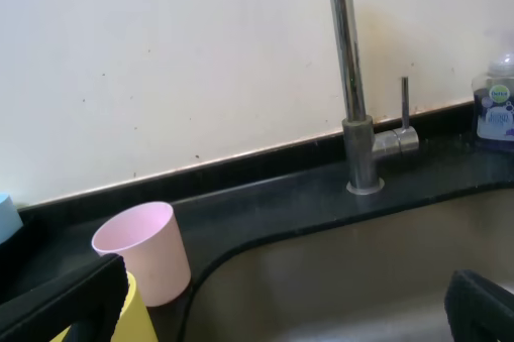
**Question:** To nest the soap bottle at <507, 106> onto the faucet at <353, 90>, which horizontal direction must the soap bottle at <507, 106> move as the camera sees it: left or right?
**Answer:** left

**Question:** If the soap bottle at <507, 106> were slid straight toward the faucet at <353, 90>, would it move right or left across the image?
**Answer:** left

